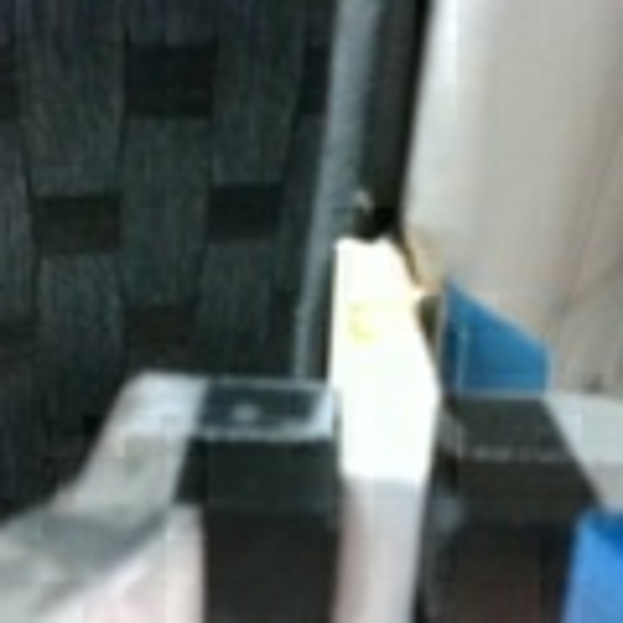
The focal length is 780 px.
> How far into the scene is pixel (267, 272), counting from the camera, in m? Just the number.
0.383
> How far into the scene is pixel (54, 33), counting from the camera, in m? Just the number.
0.284
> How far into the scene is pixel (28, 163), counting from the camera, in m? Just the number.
0.306
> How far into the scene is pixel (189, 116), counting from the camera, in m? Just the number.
0.320
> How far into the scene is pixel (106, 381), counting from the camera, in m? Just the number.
0.386
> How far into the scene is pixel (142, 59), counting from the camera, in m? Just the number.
0.300
